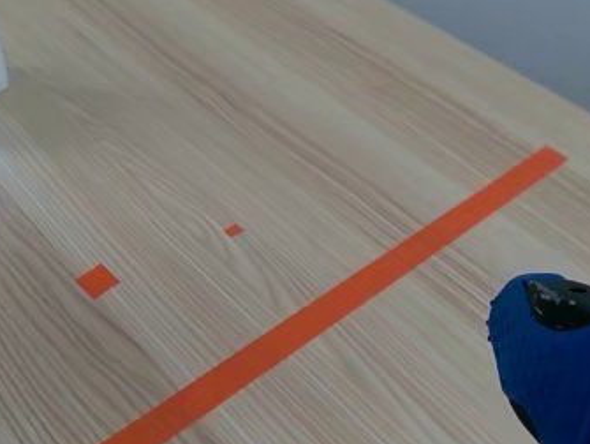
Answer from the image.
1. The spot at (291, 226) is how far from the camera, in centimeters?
Approximately 44.5 centimeters.
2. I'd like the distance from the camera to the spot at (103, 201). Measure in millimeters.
450 millimeters from the camera.
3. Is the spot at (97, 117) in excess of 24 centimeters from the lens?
yes
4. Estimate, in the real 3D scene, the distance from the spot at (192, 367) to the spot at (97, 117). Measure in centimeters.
Close to 23.0 centimeters.
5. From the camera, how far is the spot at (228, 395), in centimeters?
Its depth is about 35.5 centimeters.
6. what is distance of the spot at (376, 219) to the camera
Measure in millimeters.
Its depth is about 453 millimeters.
